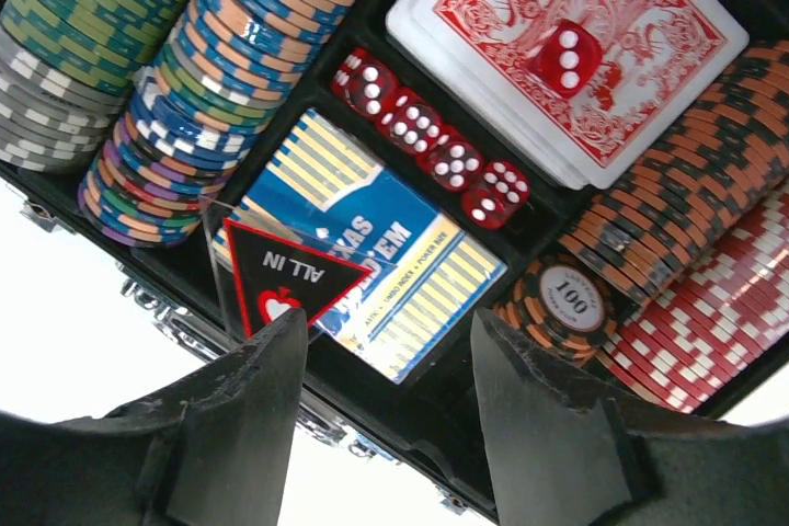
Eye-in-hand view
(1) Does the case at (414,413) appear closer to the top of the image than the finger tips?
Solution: No.
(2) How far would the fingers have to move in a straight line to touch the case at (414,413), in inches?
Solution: About 2.4 in from the case at (414,413).
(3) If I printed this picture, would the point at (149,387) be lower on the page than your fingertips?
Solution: Yes.
